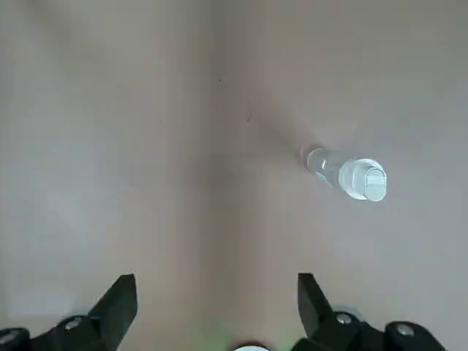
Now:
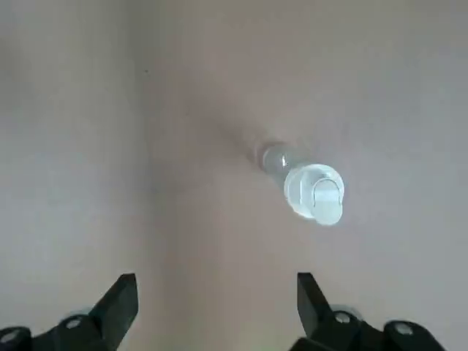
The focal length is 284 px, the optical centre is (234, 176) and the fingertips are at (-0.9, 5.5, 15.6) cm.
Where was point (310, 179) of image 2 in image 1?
[362, 169]
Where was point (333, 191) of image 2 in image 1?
[381, 177]
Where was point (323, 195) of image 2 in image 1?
[373, 180]
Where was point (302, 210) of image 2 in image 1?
[353, 193]
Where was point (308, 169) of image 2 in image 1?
[359, 162]
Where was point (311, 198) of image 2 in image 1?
[364, 181]
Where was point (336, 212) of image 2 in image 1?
[382, 192]
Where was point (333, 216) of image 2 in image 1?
[379, 195]
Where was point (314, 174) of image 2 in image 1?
[365, 165]
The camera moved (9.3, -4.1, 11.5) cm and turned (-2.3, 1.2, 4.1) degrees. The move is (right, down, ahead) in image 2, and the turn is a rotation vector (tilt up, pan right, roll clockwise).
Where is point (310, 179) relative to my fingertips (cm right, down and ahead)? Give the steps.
Same point in image 1: (362, 169)
Lens distortion: small
With the camera's turn undone = (362, 169) rotated by (2.3, -1.2, -4.1) degrees = (354, 149)
Shift in x = 354 - 310 = 44 px
Pixels from centre = 354 - 234 = 120 px
Depth = (focal length * move right - pixels from centre * move ahead) / shift = (284 * 9.3 - 120 * 11.5) / 44 = (2641.2 - 1380) / 44 = 1261.2 / 44 = 28.7 cm
Right of the camera = (x - centre x) * depth / focal length = (310 - 234) * 28.7 / 284 = 7.7 cm
Down from the camera = (y - centre y) * depth / focal length = (179 - 176) * 28.7 / 284 = 0.3 cm
From the fingertips = (right, down, depth) - fingertips = (7.7, 0.3, 28.7) - (-0.9, 5.5, 15.6) = (8.6, -5.2, 13.1) cm
Would the fingertips close on that exact spot? no
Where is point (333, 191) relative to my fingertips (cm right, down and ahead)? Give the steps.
Same point in image 1: (381, 177)
Lens distortion: small
With the camera's turn undone = (381, 177) rotated by (2.3, -1.2, -4.1) degrees = (373, 155)
Shift in x = 373 - 333 = 40 px
Pixels from centre = 373 - 234 = 139 px
Depth = (focal length * move right - pixels from centre * move ahead) / shift = (284 * 9.3 - 139 * 11.5) / 40 = (2641.2 - 1598.5) / 40 = 1042.7 / 40 = 26.1 cm
Right of the camera = (x - centre x) * depth / focal length = (333 - 234) * 26.1 / 284 = 9.1 cm
Down from the camera = (y - centre y) * depth / focal length = (191 - 176) * 26.1 / 284 = 1.4 cm
From the fingertips = (right, down, depth) - fingertips = (9.1, 1.4, 26.1) - (-0.9, 5.5, 15.6) = (10.0, -4.1, 10.5) cm
Would the fingertips close on that exact spot? no
